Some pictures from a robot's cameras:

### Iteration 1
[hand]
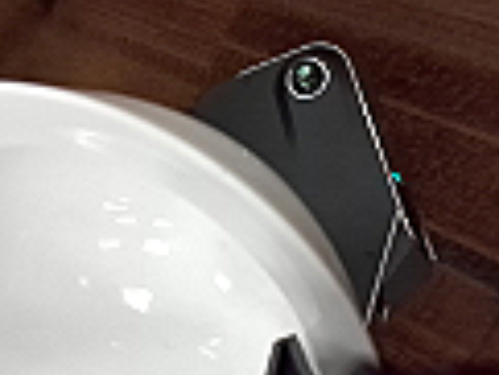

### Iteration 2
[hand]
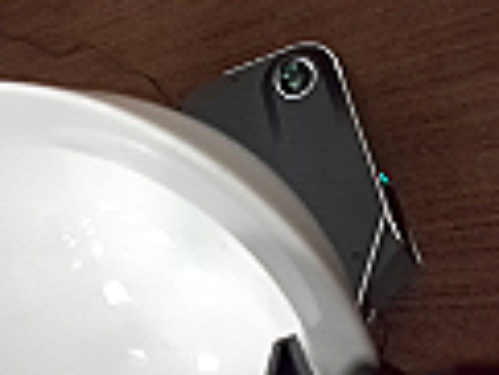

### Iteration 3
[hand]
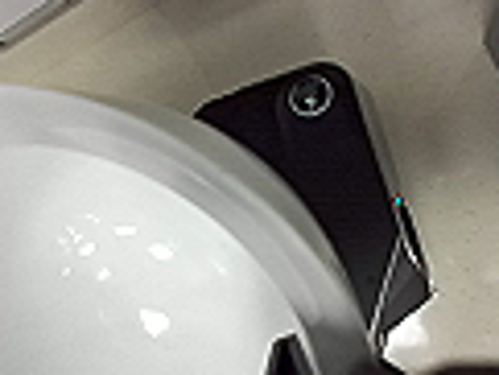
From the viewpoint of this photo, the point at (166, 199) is 17 cm away.
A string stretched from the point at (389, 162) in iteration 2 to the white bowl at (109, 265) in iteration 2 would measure 65 cm.
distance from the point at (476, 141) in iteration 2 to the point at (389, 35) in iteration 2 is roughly 26 cm
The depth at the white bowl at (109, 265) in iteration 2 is 16 cm.
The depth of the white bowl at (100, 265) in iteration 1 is 16 cm.
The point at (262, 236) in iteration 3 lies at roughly 14 cm from the camera.
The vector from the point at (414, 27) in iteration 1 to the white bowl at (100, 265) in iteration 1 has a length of 75 cm.
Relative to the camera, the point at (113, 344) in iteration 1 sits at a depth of 16 cm.
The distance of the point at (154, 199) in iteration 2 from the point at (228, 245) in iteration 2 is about 3 cm.
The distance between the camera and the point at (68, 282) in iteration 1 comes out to 16 cm.
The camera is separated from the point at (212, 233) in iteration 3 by 17 cm.
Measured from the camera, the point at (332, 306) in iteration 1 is 12 cm away.
